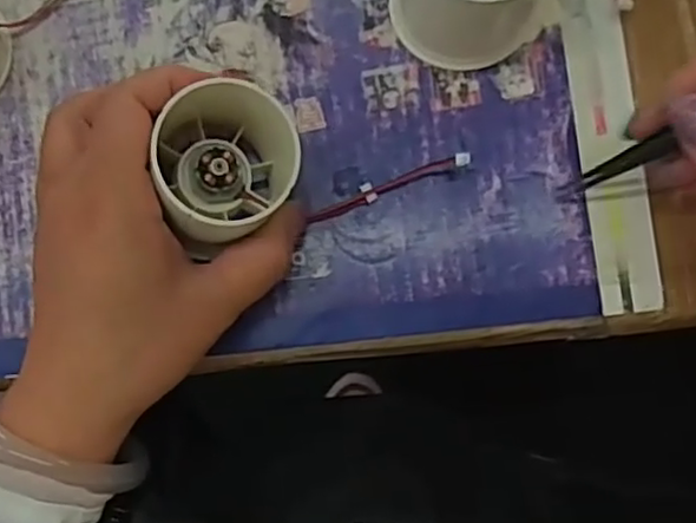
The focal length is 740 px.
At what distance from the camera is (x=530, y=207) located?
1.015 ft

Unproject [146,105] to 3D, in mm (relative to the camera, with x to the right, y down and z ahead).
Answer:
(-70, -53, 252)

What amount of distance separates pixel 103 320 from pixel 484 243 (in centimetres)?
15.0

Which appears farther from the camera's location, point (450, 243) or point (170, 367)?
point (450, 243)

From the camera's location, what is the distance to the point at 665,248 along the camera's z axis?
308mm

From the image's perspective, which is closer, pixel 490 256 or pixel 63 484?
pixel 63 484

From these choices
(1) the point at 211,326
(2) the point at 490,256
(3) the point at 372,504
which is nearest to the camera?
(1) the point at 211,326

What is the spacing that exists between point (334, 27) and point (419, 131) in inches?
2.18

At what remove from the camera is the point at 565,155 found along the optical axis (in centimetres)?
31.3

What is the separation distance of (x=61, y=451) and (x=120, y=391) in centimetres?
2.9

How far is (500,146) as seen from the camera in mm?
312

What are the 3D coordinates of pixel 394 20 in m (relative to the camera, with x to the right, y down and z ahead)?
(0.015, -0.094, 0.314)

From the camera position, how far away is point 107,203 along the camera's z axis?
23.9cm

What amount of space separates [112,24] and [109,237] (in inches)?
4.72

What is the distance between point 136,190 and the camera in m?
0.243

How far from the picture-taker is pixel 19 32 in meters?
0.310

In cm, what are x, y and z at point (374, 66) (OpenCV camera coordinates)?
(0.8, -7.7, 31.5)

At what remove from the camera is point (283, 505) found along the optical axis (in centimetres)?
33.8

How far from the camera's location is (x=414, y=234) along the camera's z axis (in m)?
0.306

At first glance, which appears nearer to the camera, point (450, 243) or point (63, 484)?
point (63, 484)

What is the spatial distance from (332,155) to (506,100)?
2.74 inches

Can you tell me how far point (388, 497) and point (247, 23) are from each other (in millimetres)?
218

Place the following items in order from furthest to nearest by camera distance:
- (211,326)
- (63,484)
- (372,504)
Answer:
(372,504) → (211,326) → (63,484)
